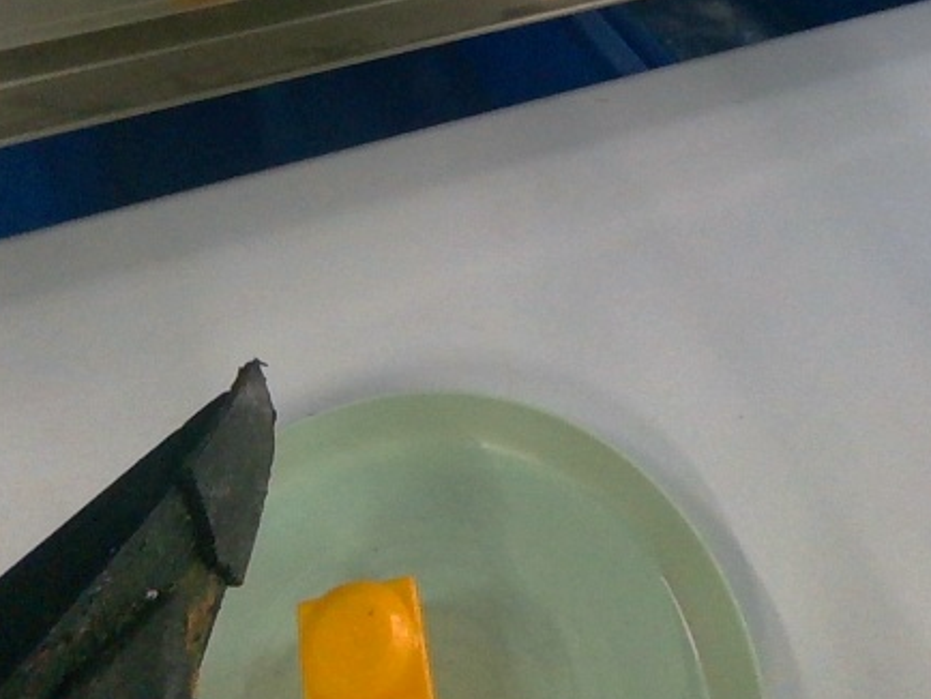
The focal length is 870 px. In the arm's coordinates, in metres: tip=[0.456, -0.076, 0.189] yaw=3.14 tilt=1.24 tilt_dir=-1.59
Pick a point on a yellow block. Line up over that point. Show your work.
Yellow block: pixel (365, 650)
Where the gripper would land: below the picture
Offset right in the picture ≈ -0.047 m
Offset up in the picture ≈ 0.005 m
Picture right, in the arm's axes = (cos(yaw), sin(yaw)) = (cos(3.14), sin(3.14)) = (-1.000, 0.002)
Picture up, in the arm's axes = (-sin(yaw), cos(yaw)) = (-0.002, -1.000)
Move = offset right * picture right + offset up * picture up = -0.047 * (-1.000, 0.002) + 0.005 * (-0.002, -1.000) = (0.047, -0.005) m
Goal = tip + move = (0.456, -0.076) + (0.047, -0.005) = (0.503, -0.081) m
Distance to move = sqrt(0.047^2 + (-0.005)^2) = 0.047 m
Already lined up (within 0.02 m)? 0.047 >= 0.02, so no
